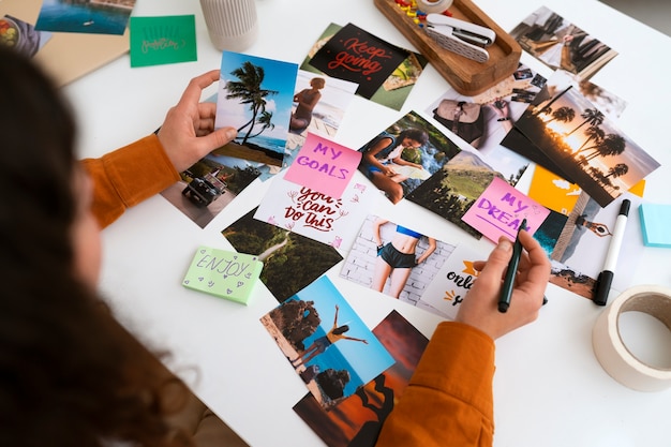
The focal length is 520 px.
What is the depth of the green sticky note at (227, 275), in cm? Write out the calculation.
Edges: (190, 262), (256, 282)
True size ≈ 10.1 cm
Apparent size = sqrt((256 - 190)^2 + (282 - 262)^2) = 69 px
Distance from the camera = focal length * true size / apparent size = 520 * 10.1 / 69 = 76.1 cm
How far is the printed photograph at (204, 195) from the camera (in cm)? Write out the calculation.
Edges: (186, 216), (245, 160)
True size ≈ 13.2 cm
Apparent size = sqrt((245 - 186)^2 + (216 - 160)^2) = 81 px
Distance from the camera = focal length * true size / apparent size = 520 * 13.2 / 81 = 84.7 cm
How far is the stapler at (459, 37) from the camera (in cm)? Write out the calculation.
Edges: (425, 19), (494, 42)
True size ≈ 13.1 cm
Apparent size = sqrt((494 - 425)^2 + (42 - 19)^2) = 73 px
Distance from the camera = focal length * true size / apparent size = 520 * 13.1 / 73 = 93.3 cm
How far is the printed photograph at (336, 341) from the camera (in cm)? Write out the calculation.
Edges: (294, 294), (361, 387)
True size ≈ 15.8 cm
Apparent size = sqrt((361 - 294)^2 + (387 - 294)^2) = 115 px
Distance from the camera = focal length * true size / apparent size = 520 * 15.8 / 115 = 71.4 cm
